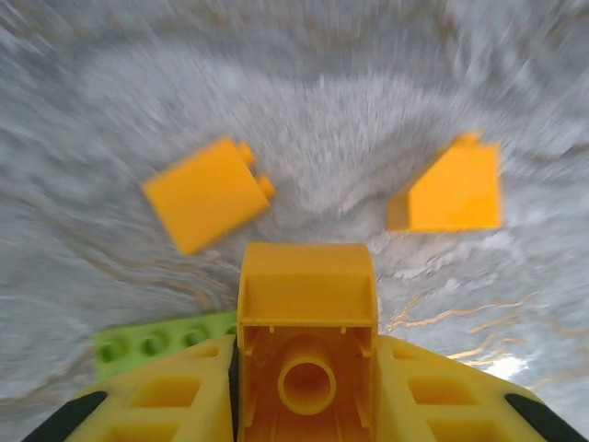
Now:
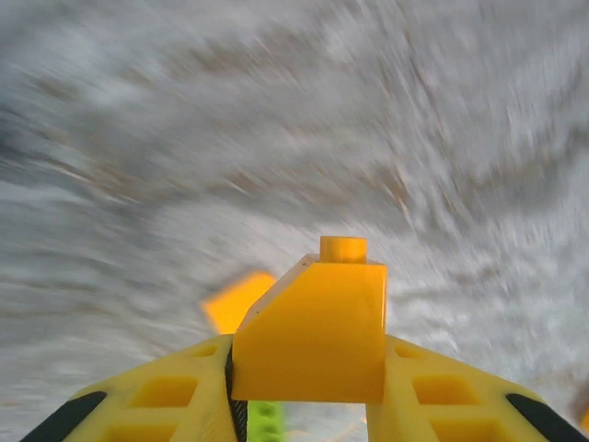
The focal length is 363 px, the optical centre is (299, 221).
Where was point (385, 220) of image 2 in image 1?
[421, 71]
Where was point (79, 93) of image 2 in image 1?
out of view
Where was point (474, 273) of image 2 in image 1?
[555, 152]
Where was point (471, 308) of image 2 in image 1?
[547, 203]
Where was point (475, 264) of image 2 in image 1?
[558, 140]
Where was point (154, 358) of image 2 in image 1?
[85, 262]
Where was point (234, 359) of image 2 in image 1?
on the gripper
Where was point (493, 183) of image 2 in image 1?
out of view
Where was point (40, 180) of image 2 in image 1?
out of view
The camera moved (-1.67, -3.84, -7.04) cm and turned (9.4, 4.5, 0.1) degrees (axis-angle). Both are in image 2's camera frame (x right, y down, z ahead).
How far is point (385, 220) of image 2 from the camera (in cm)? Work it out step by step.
Same point in image 1: (421, 71)
Lens distortion: small
Corrected for the turn = (421, 71) rotated by (-9.4, -4.5, -0.1) degrees = (384, 139)
Shift in y = 139 - 220 = -81 px
Pixels from centre = 139 - 221 = -82 px
Depth = (focal length * move down - pixels from centre * move ahead) / shift = (363 * (-3.84) - (-82) * (-7.04)) / (-81) = (-1393.92 - 577.28) / (-81) = -1971.2 / (-81) = 24.3 cm
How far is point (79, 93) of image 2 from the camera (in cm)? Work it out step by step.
Same point in image 1: out of view, so can't triangulate
Depth by eye: about 24.3 cm
